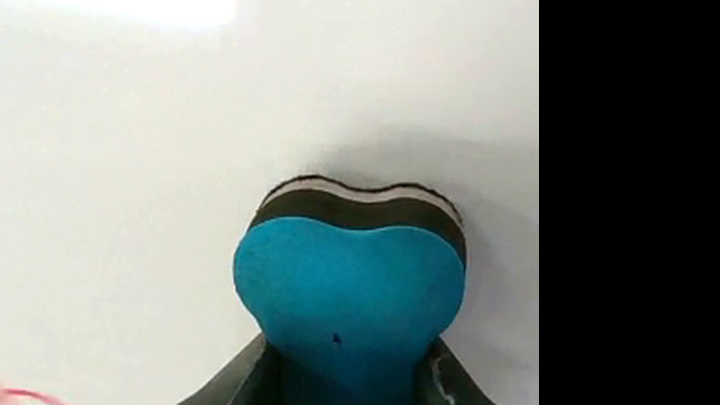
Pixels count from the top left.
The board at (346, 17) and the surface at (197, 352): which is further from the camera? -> the surface at (197, 352)
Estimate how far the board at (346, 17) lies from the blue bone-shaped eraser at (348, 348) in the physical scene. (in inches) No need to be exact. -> roughly 2in
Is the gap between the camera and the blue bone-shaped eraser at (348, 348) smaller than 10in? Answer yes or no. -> yes
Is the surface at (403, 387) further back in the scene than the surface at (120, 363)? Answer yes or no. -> no
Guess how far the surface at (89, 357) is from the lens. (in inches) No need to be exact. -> roughly 7in
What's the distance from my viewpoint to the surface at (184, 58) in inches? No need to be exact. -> roughly 5in
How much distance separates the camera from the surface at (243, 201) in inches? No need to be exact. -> roughly 6in
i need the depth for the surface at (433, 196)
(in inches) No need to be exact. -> roughly 5in
